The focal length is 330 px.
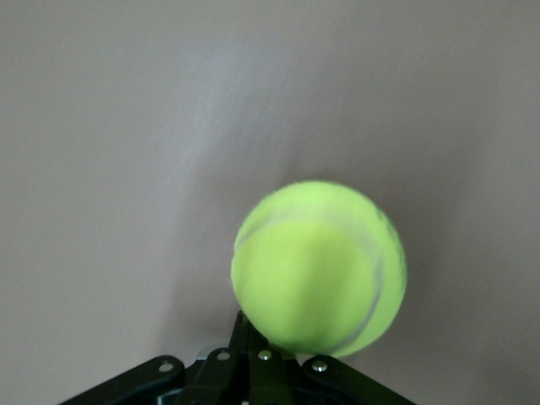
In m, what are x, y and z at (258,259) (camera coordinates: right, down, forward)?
(-0.005, 0.019, 0.117)

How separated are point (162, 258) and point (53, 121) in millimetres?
84

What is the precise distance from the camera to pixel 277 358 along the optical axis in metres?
0.12

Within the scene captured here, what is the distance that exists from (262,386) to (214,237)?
7.9cm

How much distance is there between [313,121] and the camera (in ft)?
0.50

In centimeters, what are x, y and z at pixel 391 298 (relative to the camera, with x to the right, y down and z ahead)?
(4.3, 3.4, 11.9)

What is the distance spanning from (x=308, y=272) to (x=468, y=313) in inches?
3.94

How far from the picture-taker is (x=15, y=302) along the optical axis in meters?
0.16

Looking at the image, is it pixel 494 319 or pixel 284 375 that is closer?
pixel 284 375

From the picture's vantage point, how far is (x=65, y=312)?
6.40 inches

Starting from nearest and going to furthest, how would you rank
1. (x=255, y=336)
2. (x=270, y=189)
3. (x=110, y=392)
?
(x=110, y=392) → (x=255, y=336) → (x=270, y=189)

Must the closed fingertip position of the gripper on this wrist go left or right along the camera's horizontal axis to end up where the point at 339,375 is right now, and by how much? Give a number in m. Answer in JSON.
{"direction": "right", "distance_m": 0.032}

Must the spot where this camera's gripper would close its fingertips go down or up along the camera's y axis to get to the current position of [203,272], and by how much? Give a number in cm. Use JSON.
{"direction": "up", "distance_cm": 3.0}

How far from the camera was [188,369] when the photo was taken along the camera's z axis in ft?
0.39

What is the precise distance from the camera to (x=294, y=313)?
4.47 inches

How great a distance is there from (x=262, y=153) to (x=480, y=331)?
137mm

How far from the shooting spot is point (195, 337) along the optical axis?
0.532 feet

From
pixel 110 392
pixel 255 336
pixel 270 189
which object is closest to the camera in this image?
pixel 110 392

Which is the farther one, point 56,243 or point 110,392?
point 56,243

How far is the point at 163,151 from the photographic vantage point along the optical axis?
156 millimetres

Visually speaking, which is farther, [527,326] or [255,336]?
[527,326]

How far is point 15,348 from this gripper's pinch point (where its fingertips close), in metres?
0.12

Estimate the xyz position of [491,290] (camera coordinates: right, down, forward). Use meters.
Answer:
(0.106, 0.041, 0.158)

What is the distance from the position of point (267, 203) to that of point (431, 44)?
108mm

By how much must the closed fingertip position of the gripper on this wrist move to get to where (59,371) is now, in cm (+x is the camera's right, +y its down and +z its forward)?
(-9.8, 2.2, 0.1)

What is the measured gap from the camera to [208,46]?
0.499ft

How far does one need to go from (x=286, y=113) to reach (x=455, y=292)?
0.12m
